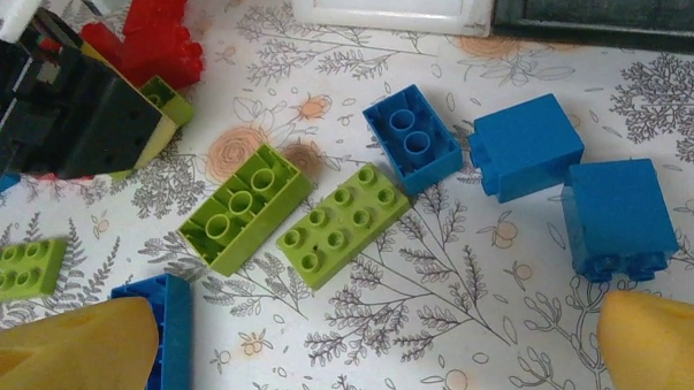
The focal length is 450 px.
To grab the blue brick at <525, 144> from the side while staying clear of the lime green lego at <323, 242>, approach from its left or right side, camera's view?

Right

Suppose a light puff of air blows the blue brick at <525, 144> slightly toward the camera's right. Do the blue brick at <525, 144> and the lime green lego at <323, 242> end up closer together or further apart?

Further apart

